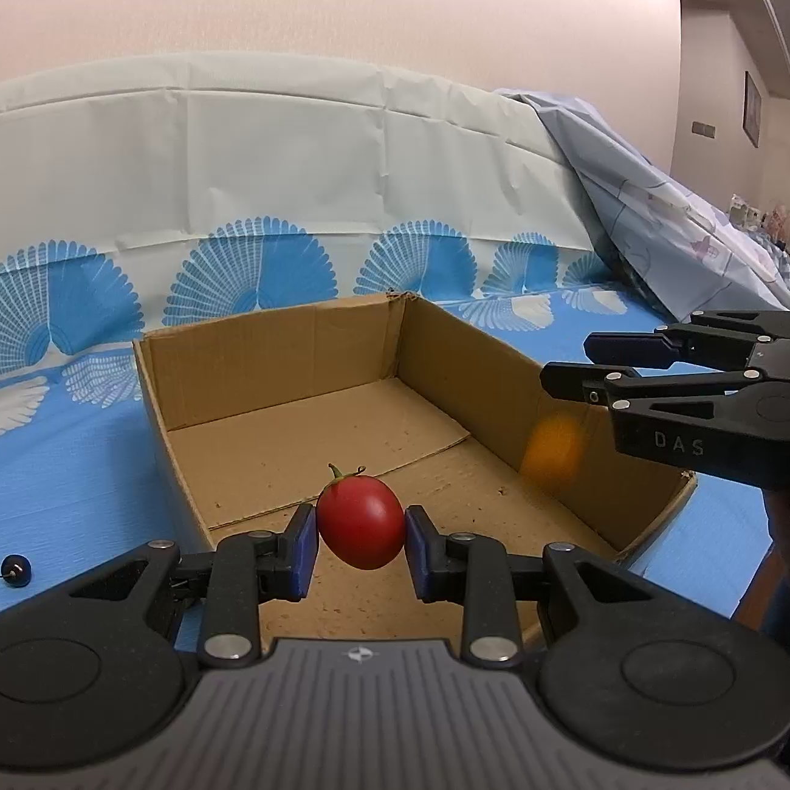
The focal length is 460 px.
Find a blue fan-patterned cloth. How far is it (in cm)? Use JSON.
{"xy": [42, 486], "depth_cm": 34.9}
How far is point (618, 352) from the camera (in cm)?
21.9
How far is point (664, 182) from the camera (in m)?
0.760
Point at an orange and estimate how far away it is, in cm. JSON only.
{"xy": [553, 449], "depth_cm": 36.5}
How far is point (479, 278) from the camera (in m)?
0.842
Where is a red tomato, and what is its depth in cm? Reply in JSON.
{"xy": [361, 528], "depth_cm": 13.8}
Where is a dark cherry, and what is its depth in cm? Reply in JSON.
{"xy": [16, 570], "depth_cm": 25.5}
